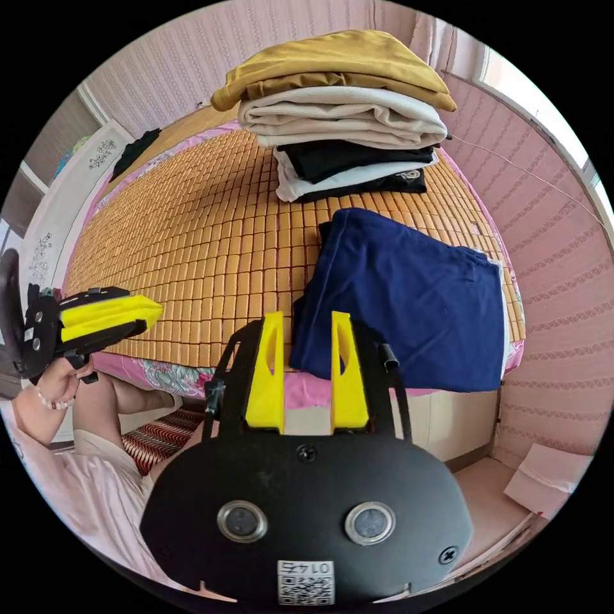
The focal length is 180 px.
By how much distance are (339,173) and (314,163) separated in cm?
9.1

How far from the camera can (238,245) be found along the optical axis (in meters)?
0.344

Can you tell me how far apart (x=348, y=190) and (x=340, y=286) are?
0.841ft

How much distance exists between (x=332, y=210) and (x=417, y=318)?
10.68 inches

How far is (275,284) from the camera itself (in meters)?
0.317

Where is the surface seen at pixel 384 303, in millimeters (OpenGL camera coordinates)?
(102, 15, -228)

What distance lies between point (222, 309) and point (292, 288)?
14.1cm

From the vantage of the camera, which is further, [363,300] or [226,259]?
[226,259]

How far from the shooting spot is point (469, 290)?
0.738ft

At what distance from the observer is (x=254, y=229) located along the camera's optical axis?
348 millimetres

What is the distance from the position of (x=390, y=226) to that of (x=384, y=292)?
0.351ft

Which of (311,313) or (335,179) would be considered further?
(335,179)

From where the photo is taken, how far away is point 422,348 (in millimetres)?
217

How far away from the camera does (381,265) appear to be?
23.2cm

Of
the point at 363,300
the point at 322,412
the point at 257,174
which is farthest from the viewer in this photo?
the point at 322,412

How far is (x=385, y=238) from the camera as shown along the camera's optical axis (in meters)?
0.235

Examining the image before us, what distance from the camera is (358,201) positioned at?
0.345 metres

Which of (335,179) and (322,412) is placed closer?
(335,179)

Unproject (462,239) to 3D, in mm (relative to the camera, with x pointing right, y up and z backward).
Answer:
(361, 176, -308)

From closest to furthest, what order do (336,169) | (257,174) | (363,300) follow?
(363,300), (336,169), (257,174)

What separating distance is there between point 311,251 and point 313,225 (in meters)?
0.062

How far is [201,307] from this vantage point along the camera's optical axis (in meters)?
0.326

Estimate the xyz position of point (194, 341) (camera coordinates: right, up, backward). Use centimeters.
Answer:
(-22.5, -5.2, -31.1)
